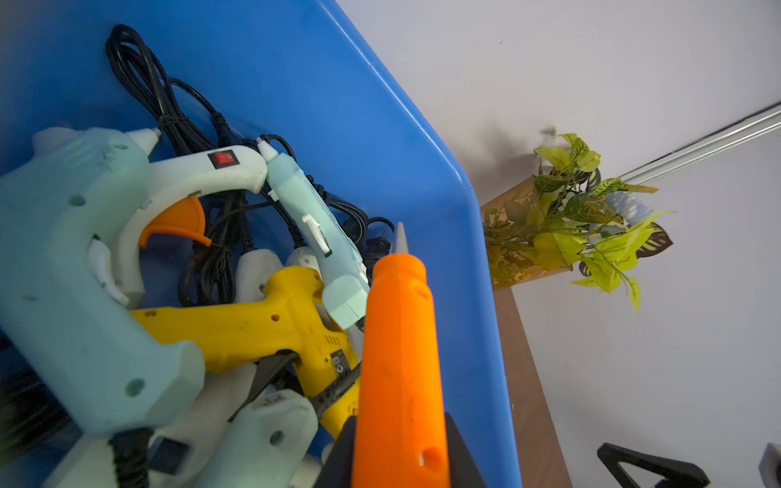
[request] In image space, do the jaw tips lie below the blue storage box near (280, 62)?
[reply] Yes.
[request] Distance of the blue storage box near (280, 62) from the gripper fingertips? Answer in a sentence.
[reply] The blue storage box lies roughly 9.5 inches from the fingertips.
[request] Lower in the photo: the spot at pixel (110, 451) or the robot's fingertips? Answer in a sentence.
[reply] The spot at pixel (110, 451) is lower in the photo.
